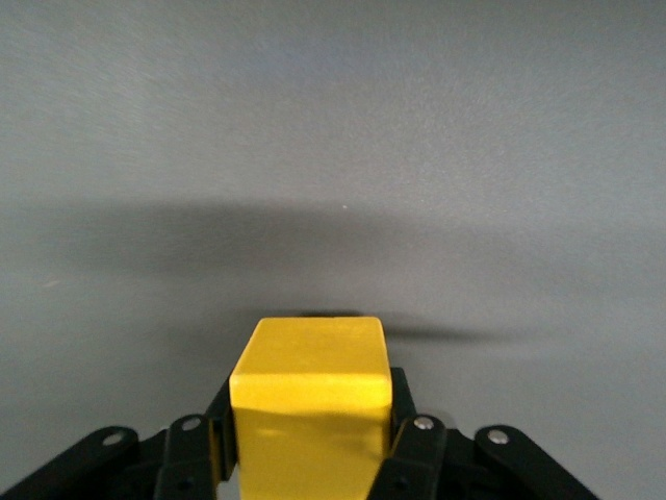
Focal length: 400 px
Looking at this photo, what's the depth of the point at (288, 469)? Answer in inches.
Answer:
5.1in
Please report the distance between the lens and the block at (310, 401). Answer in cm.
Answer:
12.6cm
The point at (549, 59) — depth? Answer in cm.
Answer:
15.5cm
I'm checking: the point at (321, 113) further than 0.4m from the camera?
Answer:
no
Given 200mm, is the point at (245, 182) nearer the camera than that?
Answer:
yes
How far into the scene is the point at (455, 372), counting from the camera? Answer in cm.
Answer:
18.1cm
